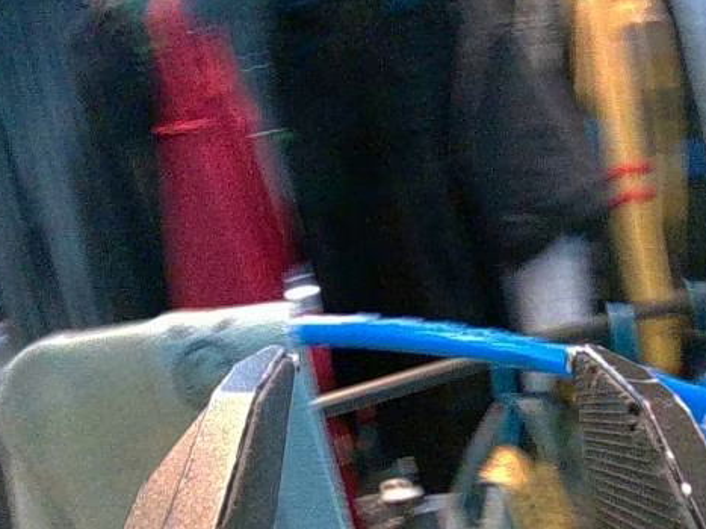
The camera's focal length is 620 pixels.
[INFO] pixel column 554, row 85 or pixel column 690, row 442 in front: Pixel column 690, row 442
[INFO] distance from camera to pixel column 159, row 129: 0.61 meters
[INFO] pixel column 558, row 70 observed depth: 0.60 meters
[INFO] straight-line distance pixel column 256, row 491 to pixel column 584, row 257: 0.59 meters
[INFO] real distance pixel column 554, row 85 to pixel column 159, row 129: 0.38 meters
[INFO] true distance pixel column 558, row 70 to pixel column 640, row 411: 0.59 meters
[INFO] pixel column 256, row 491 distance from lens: 0.08 meters
